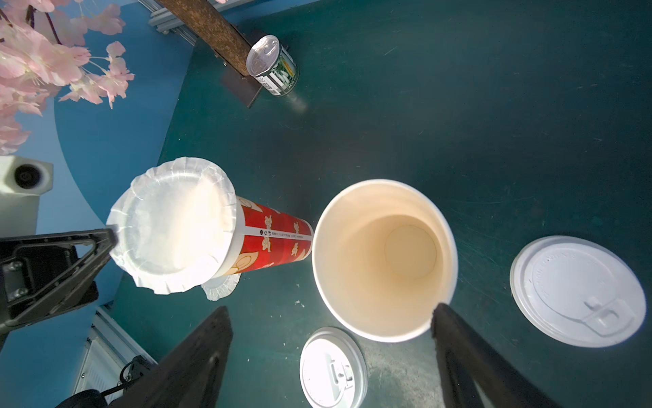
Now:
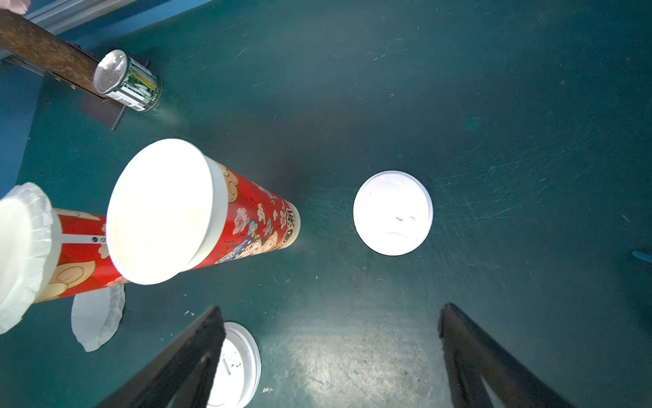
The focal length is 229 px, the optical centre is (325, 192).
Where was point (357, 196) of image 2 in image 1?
[524, 255]
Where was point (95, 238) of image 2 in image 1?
[261, 231]
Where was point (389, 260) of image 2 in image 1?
[554, 344]
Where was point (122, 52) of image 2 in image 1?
[275, 38]
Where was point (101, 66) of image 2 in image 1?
[253, 49]
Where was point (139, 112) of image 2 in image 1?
[274, 96]
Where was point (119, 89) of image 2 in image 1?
[268, 74]
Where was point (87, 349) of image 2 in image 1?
[208, 297]
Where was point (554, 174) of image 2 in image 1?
out of view
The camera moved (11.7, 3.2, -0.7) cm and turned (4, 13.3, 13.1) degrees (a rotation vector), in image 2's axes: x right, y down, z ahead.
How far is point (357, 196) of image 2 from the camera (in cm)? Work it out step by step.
In image 1: (524, 255)
Lens distortion: small
Corrected for the turn = (524, 255) rotated by (-4, -13.3, -13.1) degrees = (456, 226)
Shift in x = 456 − 357 = 99 px
Pixels from centre = 456 − 325 = 131 px
Depth = (focal length × move right − pixels from centre × move ahead) ÷ shift = (229 × 11.7 − 131 × (-0.7)) ÷ 99 = (2679.3 − (-91.7)) ÷ 99 = 2771 ÷ 99 = 28.0 cm
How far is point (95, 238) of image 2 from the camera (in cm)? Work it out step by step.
In image 1: (261, 231)
Lens distortion: small
Corrected for the turn = (261, 231) rotated by (-4, -13.3, -13.1) degrees = (211, 274)
Shift in x = 211 − 95 = 116 px
Pixels from centre = 211 − 325 = -114 px
Depth = (focal length × move right − pixels from centre × move ahead) ÷ shift = (229 × 11.7 − (-114) × (-0.7)) ÷ 116 = (2679.3 − 79.8) ÷ 116 = 2599.5 ÷ 116 = 22.4 cm
